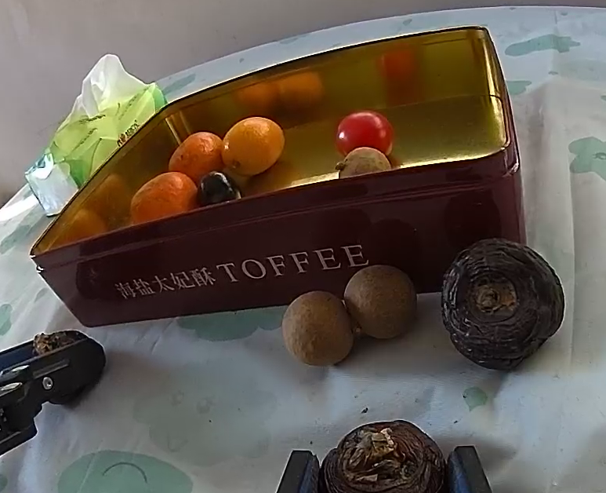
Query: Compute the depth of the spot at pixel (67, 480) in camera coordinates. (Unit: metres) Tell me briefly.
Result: Depth: 0.17 m.
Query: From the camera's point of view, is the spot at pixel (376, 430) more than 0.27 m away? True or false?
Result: False.
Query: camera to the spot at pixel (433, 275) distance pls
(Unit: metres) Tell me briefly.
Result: Maybe 0.17 m.
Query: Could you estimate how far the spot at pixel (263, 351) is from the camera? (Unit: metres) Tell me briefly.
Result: About 0.18 m.
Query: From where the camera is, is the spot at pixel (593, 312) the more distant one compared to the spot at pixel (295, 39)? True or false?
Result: False.
